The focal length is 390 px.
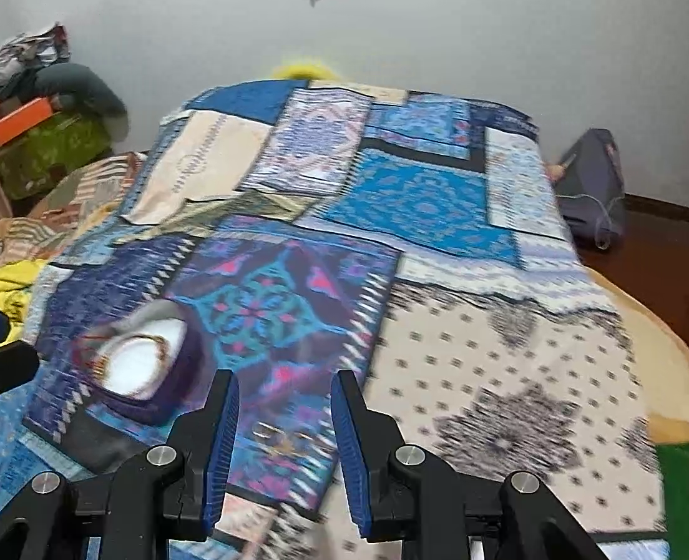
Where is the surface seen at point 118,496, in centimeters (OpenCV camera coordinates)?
(-4.1, 4.2, 5.6)

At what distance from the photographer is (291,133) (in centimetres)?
68.1

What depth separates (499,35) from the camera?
1.108 m

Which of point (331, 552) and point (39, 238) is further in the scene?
point (39, 238)

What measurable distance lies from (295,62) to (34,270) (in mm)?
1209

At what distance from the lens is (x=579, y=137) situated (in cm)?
129.5

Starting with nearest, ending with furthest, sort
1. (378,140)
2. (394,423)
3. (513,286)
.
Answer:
(394,423) → (513,286) → (378,140)

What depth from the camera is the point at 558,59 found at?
1108 millimetres

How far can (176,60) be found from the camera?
131.3 centimetres

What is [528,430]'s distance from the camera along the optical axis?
21.7cm

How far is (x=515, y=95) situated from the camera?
4.115 feet

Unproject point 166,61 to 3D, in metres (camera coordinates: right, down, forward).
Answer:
(-0.711, -0.938, 1.312)

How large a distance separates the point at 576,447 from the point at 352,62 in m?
1.427

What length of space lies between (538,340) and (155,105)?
1754 millimetres

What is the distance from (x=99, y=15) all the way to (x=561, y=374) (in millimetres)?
1937

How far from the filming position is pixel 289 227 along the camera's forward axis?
0.412 m

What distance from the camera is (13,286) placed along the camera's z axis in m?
0.445

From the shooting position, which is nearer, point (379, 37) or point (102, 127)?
point (379, 37)

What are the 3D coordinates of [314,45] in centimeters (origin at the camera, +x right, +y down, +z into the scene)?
(-7.7, -87.6, 124.9)

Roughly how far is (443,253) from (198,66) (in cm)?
141.8

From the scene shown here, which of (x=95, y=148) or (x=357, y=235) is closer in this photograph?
(x=357, y=235)

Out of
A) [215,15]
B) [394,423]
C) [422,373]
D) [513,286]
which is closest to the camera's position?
[394,423]

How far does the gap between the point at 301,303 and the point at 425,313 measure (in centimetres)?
10.1
